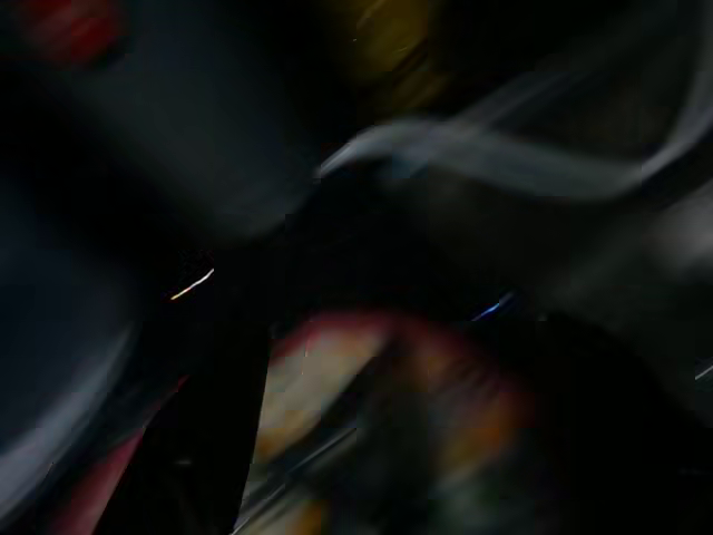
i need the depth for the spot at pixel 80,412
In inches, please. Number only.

11

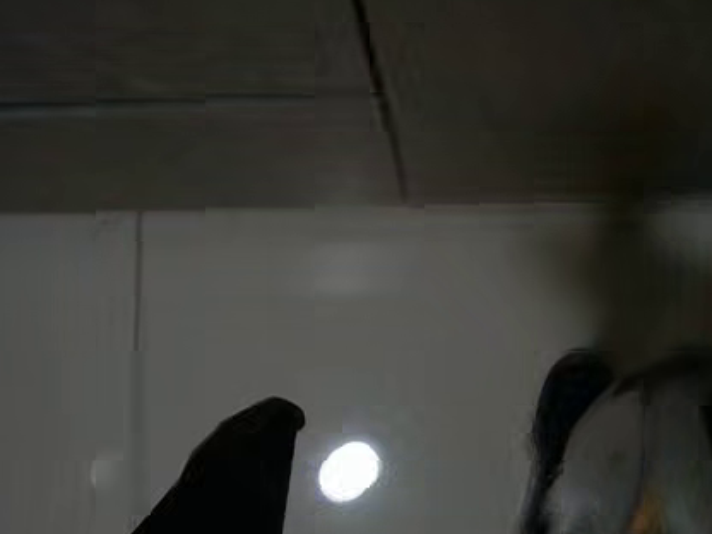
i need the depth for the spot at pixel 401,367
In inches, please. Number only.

25

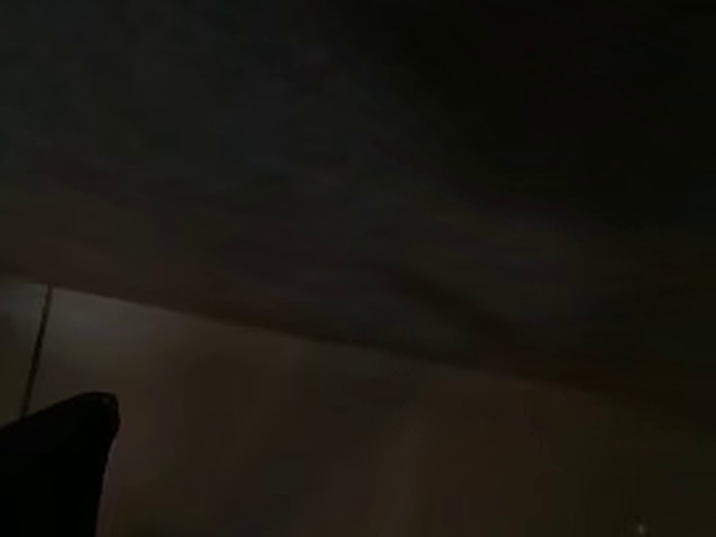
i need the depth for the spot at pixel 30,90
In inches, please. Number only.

6

